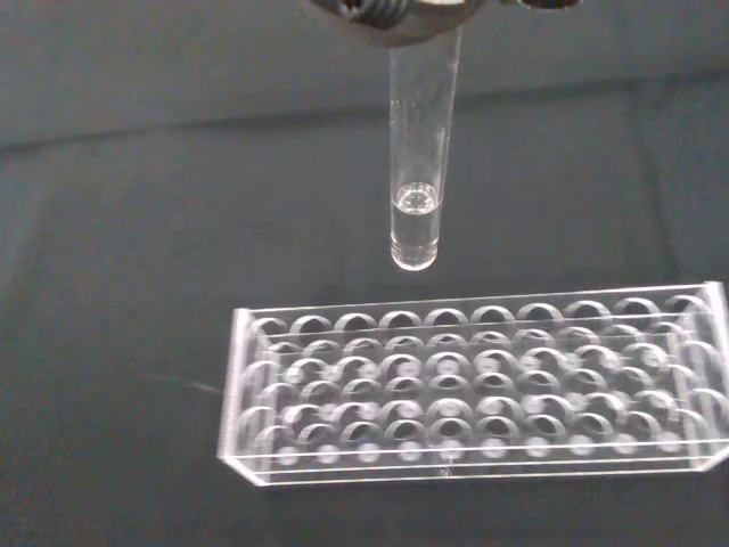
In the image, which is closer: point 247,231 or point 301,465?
point 301,465

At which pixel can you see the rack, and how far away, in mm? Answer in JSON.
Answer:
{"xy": [478, 400], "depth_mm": 410}

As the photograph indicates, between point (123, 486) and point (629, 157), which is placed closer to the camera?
point (123, 486)

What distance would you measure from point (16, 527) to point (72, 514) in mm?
34

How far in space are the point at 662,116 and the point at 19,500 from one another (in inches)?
19.14

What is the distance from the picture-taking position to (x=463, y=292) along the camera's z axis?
447 millimetres

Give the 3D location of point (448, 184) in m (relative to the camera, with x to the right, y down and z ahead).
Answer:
(0.056, -0.064, 0.487)

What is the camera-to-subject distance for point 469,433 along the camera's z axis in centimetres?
40.2

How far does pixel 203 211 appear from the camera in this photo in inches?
19.80

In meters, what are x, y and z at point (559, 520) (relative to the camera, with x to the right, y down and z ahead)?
(0.103, 0.133, 0.378)

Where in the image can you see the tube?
(417,161)

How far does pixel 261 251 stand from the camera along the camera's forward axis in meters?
0.481

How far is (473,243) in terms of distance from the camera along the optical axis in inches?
18.22

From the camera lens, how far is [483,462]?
0.394m

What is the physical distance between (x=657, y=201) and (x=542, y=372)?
14.5 centimetres

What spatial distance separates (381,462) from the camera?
1.318 ft

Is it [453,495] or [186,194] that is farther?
[186,194]

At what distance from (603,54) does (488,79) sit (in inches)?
3.39

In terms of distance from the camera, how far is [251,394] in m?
0.391
